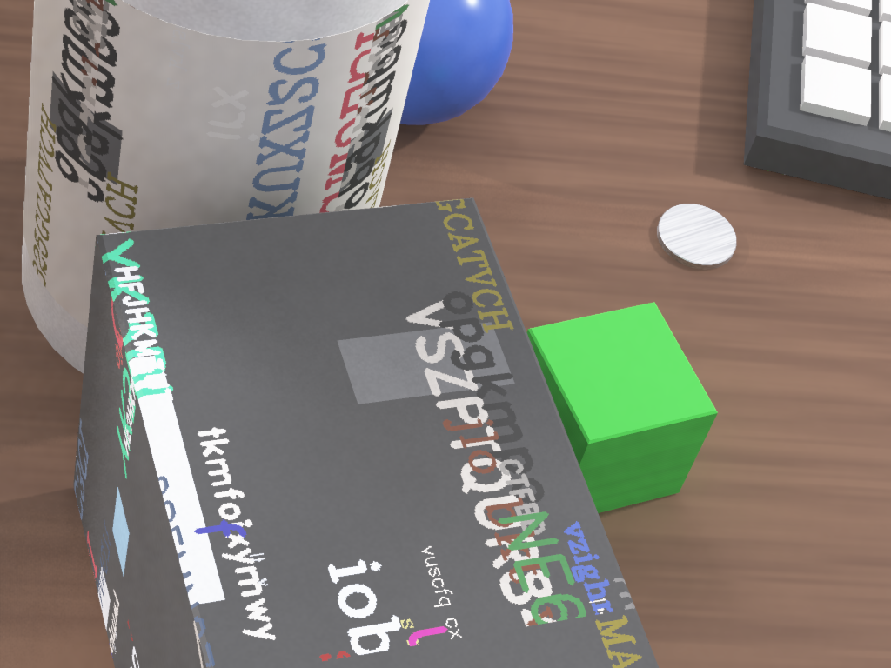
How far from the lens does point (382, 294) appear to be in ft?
1.143

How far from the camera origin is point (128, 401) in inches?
13.19

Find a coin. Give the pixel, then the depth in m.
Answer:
(696, 237), 0.472 m

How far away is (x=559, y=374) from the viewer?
405 millimetres

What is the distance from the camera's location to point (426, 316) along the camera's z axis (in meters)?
0.347

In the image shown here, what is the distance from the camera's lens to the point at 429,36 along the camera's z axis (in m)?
0.448

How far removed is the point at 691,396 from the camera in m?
0.408

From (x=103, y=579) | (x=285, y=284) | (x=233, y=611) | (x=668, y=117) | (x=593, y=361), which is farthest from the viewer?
(x=668, y=117)

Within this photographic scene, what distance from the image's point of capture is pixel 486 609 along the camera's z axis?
31.4cm

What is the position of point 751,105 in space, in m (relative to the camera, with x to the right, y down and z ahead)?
(0.073, -0.054, 0.497)

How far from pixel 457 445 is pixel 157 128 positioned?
78 mm

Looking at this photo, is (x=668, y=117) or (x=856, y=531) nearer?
(x=856, y=531)

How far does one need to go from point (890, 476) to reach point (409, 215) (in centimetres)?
13.9

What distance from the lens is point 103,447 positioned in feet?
1.193

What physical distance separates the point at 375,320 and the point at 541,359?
7.1 centimetres

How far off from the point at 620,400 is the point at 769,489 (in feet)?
0.160

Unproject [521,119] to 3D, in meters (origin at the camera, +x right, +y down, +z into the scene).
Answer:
(0.018, -0.050, 0.488)
